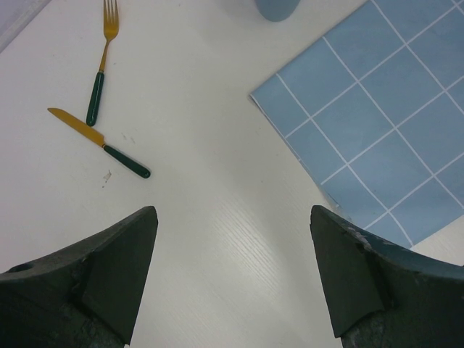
Is the green handle seen at column 138, row 168 rightward of where the gripper currently is? Reply YES or NO.
NO
How far must I push the gripper forward so the fingertips line up with the knife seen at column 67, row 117, in m? No need to be exact. Number only.
0.27
The green handle seen at column 138, row 168: how far in front of the fingers, along the direction the hand points, in m? No need to be exact. Number only.
0.19
Is the knife on the gripper's right or left side?
left
